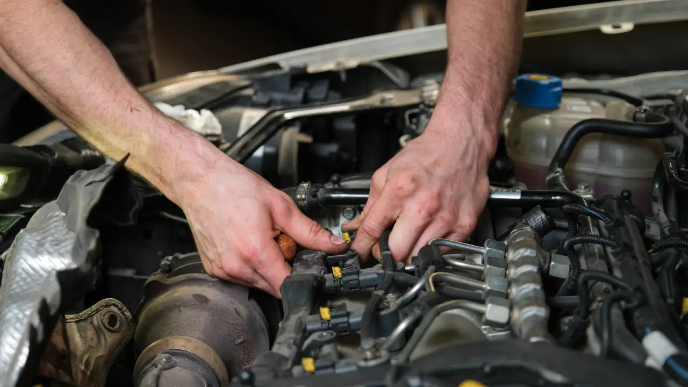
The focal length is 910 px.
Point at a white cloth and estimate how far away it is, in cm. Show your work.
Pixel: (193, 118)
Opposite edges: (154, 104), (221, 129)
Span in pixels = √((221 - 154)² + (129 - 104)²) = 72 px
Actual span ≈ 8.7 cm
Distance from the camera = focal length × actual span / span in pixels = 910 × 8.7 / 72 = 110.0 cm
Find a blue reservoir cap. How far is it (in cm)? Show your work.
Pixel: (538, 91)
Opposite edges: (514, 88), (560, 93)
Span in pixels = √((560 - 514)² + (93 - 88)²) = 46 px
Actual span ≈ 5.4 cm
Distance from the camera = focal length × actual span / span in pixels = 910 × 5.4 / 46 = 106.8 cm
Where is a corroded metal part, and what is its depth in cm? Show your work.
Pixel: (527, 285)
Opposite edges: (521, 224), (532, 340)
Span in pixels = √((532 - 521)² + (340 - 224)²) = 117 px
Actual span ≈ 9.4 cm
Distance from the camera = focal length × actual span / span in pixels = 910 × 9.4 / 117 = 73.1 cm
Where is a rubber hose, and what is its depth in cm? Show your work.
Pixel: (604, 127)
Opposite edges: (550, 163), (666, 116)
Span in pixels = √((666 - 550)² + (163 - 116)²) = 125 px
Actual span ≈ 13.2 cm
Distance from the camera = focal length × actual span / span in pixels = 910 × 13.2 / 125 = 96.1 cm
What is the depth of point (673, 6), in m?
1.135
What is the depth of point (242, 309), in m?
0.872
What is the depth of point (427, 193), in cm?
88.3
